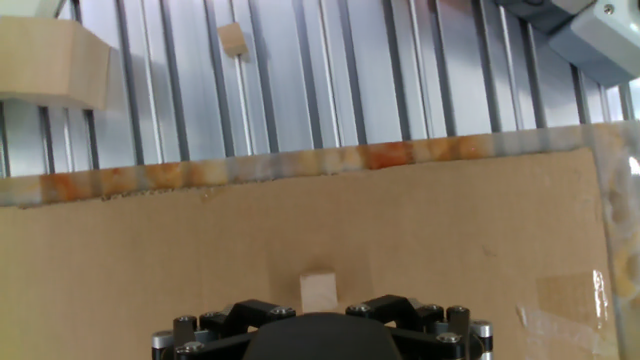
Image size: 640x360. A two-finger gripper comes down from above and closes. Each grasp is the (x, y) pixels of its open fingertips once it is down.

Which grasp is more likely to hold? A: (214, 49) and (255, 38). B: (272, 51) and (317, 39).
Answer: A

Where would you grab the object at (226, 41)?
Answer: [[213, 51], [257, 37]]

